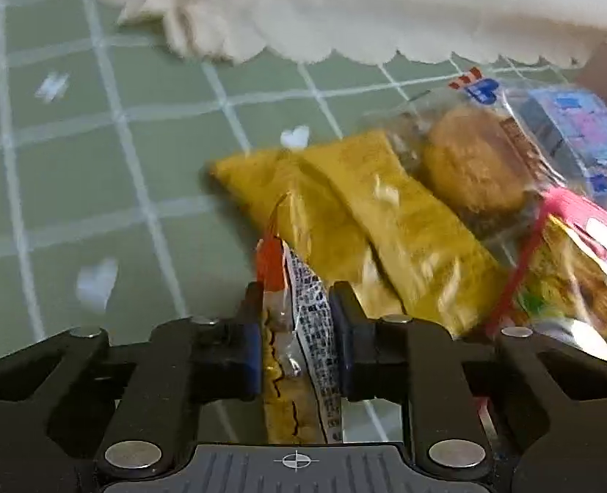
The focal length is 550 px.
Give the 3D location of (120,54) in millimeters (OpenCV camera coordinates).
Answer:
(-86, -87, 233)

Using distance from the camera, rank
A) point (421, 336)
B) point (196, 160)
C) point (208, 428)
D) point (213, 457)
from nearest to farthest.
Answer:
point (213, 457), point (421, 336), point (208, 428), point (196, 160)

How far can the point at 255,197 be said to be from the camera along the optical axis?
7.82 inches

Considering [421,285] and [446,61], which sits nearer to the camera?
[421,285]

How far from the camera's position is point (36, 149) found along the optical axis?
0.197 metres

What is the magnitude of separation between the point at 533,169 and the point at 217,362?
184 millimetres

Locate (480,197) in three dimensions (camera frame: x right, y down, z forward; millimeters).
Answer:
(75, -19, 225)

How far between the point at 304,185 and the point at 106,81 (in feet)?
0.341

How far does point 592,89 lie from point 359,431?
25.5 centimetres

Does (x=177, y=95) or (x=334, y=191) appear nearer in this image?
(x=334, y=191)

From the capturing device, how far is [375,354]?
0.106 m

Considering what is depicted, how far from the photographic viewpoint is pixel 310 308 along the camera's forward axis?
0.127 m

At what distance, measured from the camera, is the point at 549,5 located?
31.6 centimetres

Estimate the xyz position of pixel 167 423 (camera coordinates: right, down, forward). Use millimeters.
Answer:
(-18, 25, 71)

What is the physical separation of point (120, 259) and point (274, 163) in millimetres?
68

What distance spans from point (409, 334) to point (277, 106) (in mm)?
165

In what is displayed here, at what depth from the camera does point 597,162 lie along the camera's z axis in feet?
0.782

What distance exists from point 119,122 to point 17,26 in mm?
86

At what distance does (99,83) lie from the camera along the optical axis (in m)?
0.222

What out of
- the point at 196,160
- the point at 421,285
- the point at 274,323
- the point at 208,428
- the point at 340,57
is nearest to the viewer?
the point at 274,323

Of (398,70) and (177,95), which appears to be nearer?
(177,95)

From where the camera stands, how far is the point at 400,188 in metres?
0.205

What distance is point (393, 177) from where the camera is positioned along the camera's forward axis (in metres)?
0.208
